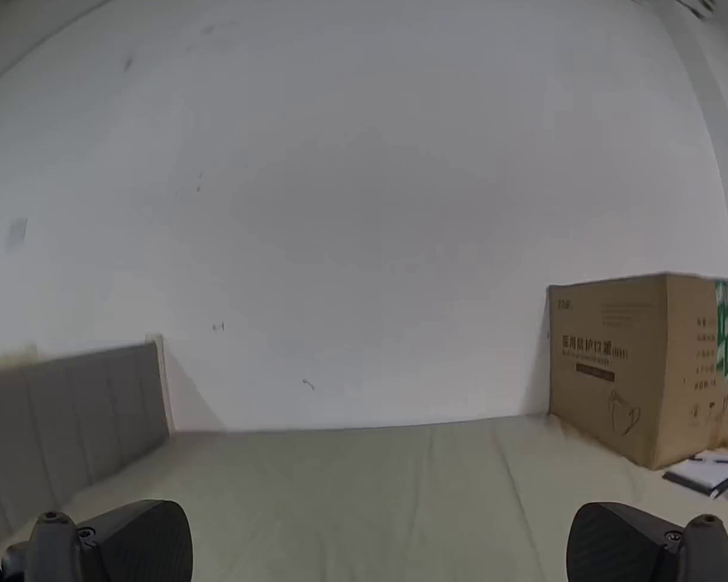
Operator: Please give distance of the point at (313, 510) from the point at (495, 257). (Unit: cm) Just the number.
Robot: 102.0
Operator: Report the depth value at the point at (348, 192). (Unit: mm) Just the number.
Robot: 1210
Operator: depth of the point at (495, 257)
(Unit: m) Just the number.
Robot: 1.191
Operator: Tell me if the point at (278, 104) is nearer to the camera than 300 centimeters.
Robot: yes
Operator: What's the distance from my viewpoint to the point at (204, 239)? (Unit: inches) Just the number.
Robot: 47.3
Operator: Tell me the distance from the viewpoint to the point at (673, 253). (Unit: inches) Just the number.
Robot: 46.2
